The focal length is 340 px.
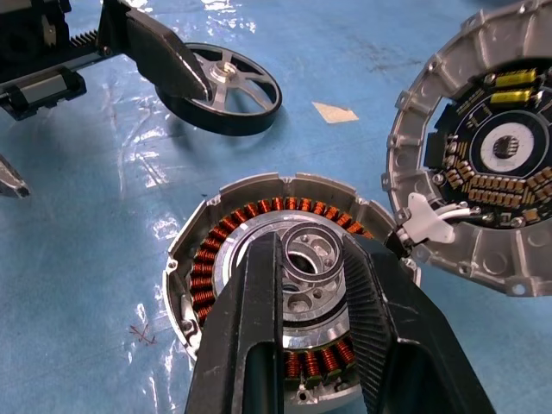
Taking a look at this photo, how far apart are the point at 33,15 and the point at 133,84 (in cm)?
12.5

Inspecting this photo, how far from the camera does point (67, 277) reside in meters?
0.154

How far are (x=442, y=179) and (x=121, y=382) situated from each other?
142 mm

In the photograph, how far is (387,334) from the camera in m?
0.062

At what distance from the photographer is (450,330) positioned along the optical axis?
0.064 m

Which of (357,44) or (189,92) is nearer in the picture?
(189,92)

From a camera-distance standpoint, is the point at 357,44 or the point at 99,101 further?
the point at 357,44

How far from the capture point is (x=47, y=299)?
147mm

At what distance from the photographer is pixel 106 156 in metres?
0.208

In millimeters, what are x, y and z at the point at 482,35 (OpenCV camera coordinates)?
(70, -57, 111)

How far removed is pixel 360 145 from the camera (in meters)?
0.222

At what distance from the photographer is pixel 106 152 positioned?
21.1 cm

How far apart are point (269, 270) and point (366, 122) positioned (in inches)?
7.49

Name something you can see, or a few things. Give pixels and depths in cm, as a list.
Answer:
- spoked rotor (229, 83): 22.3 cm

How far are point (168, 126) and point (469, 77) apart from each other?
179 mm

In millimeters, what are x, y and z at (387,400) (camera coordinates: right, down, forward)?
(23, 38, 67)

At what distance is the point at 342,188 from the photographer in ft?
0.491
